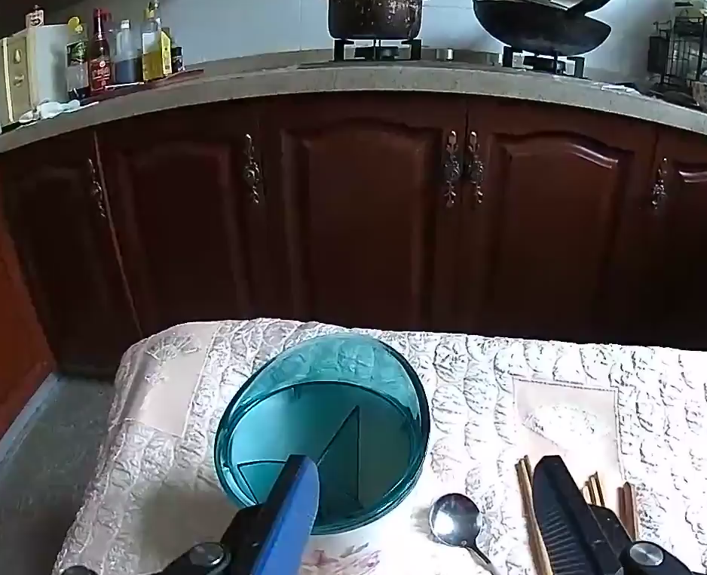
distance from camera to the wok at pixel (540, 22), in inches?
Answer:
33.3 in
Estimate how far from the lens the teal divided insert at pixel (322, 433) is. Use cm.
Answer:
28.4 cm
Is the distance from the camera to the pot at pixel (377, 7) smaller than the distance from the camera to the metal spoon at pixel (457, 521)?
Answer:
no
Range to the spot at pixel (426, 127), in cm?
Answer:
85.1 cm
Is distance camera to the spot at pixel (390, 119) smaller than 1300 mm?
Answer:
yes
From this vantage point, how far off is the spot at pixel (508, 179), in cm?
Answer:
87.5 cm
